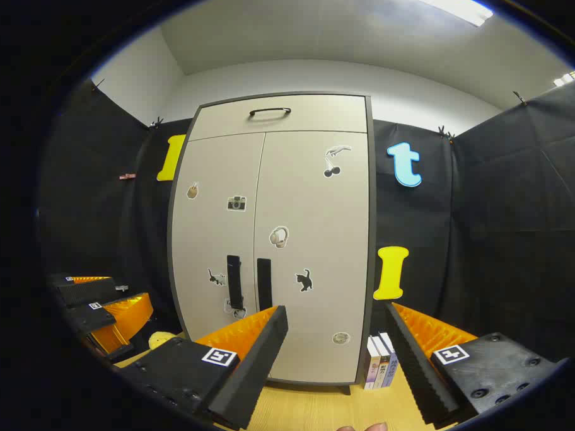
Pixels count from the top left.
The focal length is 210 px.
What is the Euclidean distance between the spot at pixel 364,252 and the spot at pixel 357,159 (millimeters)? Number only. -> 250
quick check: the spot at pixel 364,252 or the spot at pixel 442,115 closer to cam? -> spot at pixel 364,252
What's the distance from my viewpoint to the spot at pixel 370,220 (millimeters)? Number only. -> 418
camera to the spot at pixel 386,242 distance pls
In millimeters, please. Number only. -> 899
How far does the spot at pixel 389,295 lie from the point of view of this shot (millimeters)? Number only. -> 863
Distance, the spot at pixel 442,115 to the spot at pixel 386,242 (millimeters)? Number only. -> 1385
